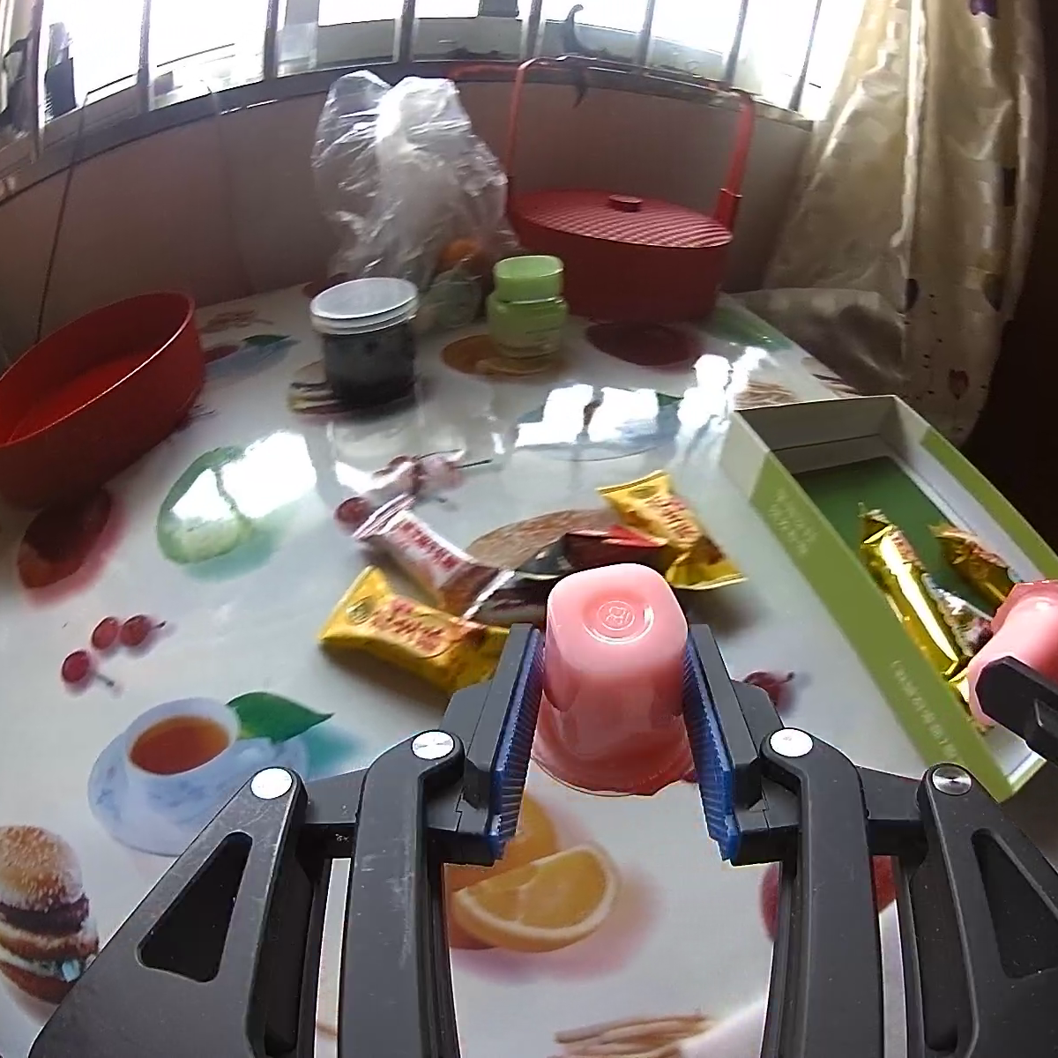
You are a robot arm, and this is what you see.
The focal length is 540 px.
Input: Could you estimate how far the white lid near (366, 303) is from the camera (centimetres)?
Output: 29.9
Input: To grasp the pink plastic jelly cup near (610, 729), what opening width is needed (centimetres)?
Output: 2.7
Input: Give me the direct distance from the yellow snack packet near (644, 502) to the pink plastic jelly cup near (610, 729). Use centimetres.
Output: 16.9
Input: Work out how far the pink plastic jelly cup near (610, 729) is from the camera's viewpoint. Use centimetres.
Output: 10.0
